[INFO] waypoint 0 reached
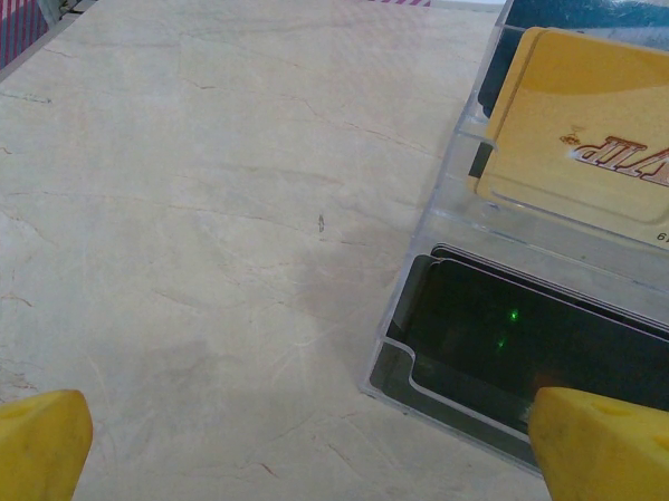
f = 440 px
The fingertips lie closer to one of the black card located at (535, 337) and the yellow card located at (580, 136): the black card.
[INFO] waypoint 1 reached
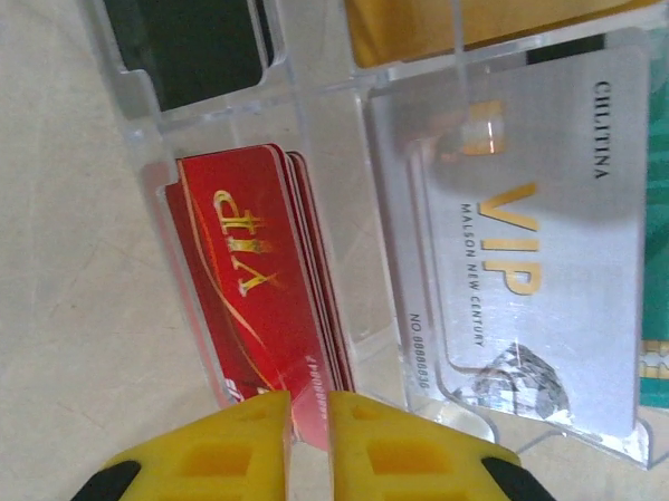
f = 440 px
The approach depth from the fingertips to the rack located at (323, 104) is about 0.088 metres.
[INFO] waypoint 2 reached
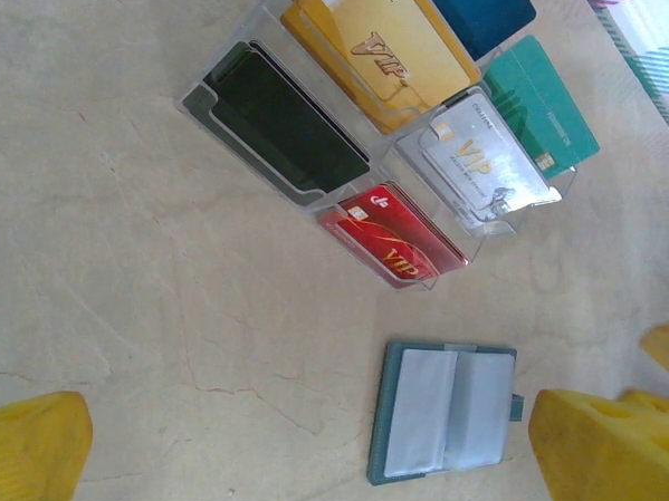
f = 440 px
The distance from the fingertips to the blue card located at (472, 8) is 0.198 metres.
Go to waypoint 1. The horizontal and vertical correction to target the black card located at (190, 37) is 0.025 metres left and 0.072 metres up.
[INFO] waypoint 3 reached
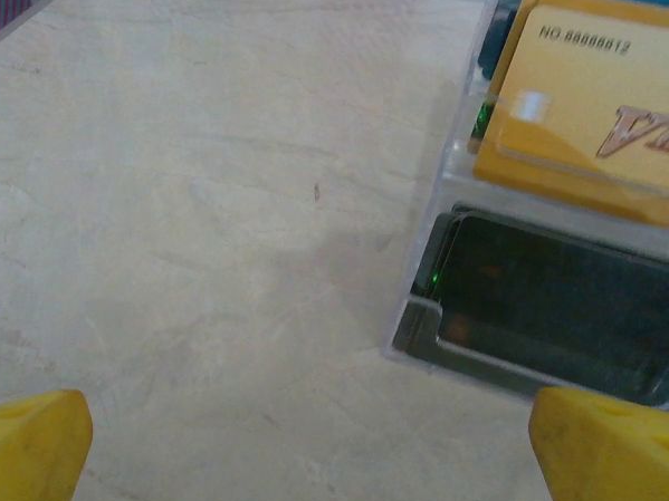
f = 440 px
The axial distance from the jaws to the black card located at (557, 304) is 0.042 metres.
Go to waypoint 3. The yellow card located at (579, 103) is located 0.121 metres from the end effector's fingertips.
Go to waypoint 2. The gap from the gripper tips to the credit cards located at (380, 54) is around 0.181 metres.
